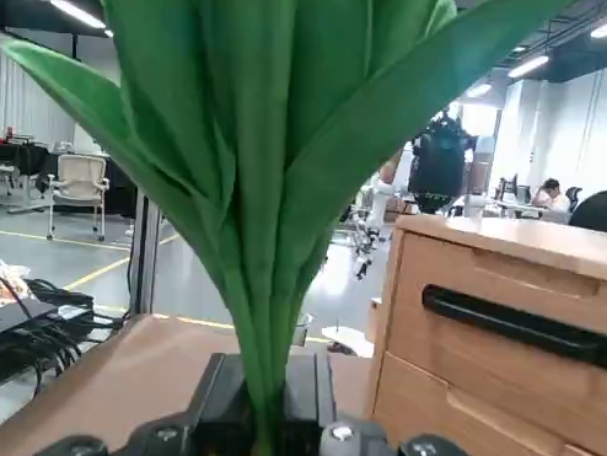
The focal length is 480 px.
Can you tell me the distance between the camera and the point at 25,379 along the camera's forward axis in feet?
2.409

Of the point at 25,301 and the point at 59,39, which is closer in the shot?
the point at 25,301

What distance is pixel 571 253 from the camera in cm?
42.8

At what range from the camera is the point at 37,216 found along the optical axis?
5.707m

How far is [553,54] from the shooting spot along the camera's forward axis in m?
6.794

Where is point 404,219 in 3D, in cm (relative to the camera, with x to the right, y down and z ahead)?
(11.8, -1.0, 55.5)

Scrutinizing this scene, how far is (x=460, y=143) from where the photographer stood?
235.4 cm

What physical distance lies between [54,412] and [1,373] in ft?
0.479

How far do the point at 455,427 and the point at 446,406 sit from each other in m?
0.022

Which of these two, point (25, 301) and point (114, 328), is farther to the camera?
point (114, 328)

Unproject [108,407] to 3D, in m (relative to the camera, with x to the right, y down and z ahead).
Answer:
(-0.272, 0.251, 0.657)

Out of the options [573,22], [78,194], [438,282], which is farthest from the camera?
[573,22]

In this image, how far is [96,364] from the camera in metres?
0.767

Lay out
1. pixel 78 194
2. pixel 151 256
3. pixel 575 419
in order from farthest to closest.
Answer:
pixel 78 194, pixel 151 256, pixel 575 419

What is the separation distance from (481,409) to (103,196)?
537.7 centimetres

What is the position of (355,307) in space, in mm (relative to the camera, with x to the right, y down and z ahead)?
(393, 602, 3589)

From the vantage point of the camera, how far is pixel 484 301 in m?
0.477

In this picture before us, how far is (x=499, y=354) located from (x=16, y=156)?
23.457 ft

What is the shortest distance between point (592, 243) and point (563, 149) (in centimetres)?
710.8

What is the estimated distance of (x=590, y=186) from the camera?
20.963 feet

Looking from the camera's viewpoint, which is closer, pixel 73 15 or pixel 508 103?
pixel 73 15

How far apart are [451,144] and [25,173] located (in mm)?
6006

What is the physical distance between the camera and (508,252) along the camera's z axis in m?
0.459
